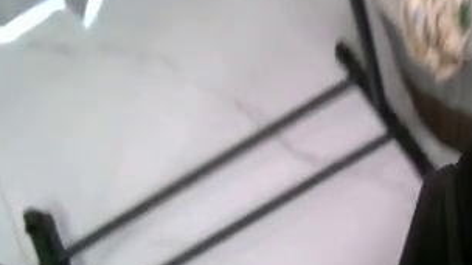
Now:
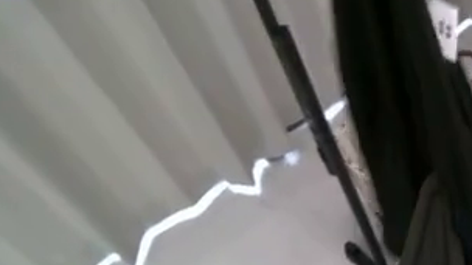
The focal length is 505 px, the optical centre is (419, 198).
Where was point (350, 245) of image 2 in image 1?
[341, 45]
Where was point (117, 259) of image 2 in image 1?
[61, 7]
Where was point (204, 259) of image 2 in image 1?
[167, 27]
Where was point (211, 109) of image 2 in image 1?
out of view
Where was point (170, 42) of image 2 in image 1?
out of view
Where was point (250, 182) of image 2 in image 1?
out of view
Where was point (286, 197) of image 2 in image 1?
out of view
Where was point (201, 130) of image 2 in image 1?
out of view
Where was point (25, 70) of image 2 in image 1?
out of view
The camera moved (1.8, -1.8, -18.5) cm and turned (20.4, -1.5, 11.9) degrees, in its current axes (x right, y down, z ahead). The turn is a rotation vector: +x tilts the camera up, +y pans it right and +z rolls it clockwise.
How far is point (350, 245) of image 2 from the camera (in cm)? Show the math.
Same point in image 1: (341, 45)
Lens distortion: small
Without the rotation = (341, 45) rotated by (-20.4, 1.5, -11.9) degrees = (347, 245)
Disparity in x = 347 - 350 = -3 px, too small to triangulate
Depth by eye ~ 137.7 cm
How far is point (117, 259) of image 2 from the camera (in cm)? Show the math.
Same point in image 1: (61, 7)
Lens distortion: too large to triangulate
Depth by eye ~ 151.0 cm
